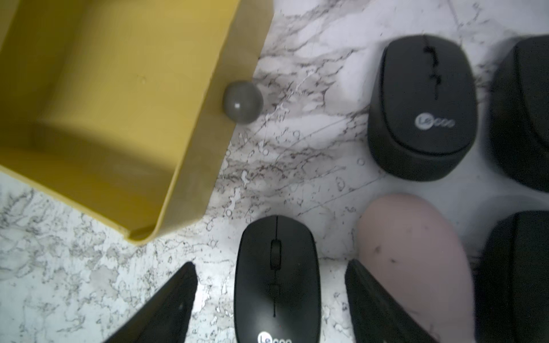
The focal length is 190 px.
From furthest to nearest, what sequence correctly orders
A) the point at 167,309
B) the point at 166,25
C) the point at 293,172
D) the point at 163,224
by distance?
the point at 166,25, the point at 293,172, the point at 163,224, the point at 167,309

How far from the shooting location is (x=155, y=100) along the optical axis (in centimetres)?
17.9

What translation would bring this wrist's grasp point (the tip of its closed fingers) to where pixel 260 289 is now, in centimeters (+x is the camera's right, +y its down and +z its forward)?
(-0.5, 1.5, 1.4)

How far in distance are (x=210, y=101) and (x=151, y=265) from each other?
14.0 cm

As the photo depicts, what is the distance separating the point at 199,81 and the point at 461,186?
0.22 meters

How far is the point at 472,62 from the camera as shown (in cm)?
14.6

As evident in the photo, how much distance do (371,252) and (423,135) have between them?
7.5 cm

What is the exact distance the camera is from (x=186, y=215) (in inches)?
5.14

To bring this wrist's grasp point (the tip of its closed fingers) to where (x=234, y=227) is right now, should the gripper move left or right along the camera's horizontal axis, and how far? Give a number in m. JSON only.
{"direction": "left", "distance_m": 0.028}

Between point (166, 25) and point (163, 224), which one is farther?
point (166, 25)

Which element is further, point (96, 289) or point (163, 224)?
point (96, 289)

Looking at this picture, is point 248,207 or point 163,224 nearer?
point 163,224

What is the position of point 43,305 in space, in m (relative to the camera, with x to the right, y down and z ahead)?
(-0.202, 0.118, 0.174)

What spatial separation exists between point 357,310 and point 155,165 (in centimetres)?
17.5

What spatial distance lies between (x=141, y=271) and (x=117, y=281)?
0.94 inches

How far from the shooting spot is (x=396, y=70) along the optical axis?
5.10 inches

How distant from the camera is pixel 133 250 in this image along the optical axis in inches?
6.61

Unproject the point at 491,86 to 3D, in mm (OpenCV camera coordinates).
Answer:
(165, -55, 141)

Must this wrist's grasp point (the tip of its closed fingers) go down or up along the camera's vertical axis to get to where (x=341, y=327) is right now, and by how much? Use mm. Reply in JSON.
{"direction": "down", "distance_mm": 57}

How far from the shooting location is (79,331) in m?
0.17

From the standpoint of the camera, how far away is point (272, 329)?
0.10 m

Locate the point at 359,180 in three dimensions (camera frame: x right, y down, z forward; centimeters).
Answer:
(7.1, 1.0, 14.7)

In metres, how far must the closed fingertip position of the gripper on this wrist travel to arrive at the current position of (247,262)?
0.03

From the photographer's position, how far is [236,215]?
0.16 m

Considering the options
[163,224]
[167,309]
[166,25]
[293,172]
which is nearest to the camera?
[167,309]

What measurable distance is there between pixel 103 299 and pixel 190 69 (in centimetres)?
20.5

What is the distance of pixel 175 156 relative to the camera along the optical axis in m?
0.17
